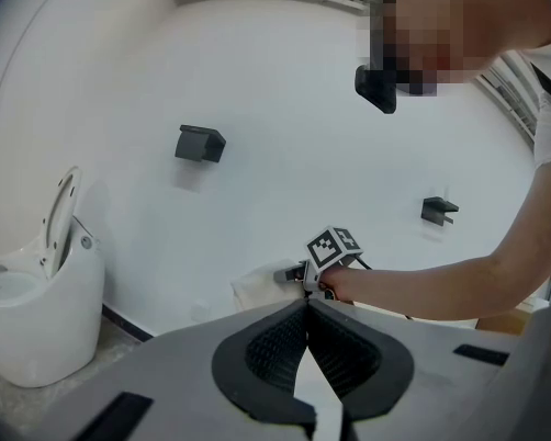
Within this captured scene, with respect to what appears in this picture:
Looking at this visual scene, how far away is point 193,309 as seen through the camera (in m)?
0.731

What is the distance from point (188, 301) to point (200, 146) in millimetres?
701

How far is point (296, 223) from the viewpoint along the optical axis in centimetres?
69.9

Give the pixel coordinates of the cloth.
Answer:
[257, 285]

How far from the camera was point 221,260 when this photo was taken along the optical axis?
0.721 meters

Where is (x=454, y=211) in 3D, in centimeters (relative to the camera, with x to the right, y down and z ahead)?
(94.9, -4.9, 57.3)

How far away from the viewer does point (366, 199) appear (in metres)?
0.678

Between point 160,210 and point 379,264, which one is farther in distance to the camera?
point 160,210

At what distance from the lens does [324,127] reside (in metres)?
0.699

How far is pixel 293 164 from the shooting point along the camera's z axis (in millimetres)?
706

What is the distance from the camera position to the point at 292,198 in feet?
2.304

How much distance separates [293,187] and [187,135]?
1.665 ft

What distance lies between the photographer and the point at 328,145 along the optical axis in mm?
696

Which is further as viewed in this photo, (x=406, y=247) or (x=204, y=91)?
(x=204, y=91)

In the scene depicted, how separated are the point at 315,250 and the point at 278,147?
0.566 metres

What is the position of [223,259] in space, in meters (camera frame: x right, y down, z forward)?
(-0.232, 0.171, 0.721)

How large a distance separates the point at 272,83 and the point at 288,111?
205 mm

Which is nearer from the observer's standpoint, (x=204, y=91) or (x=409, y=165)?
(x=409, y=165)
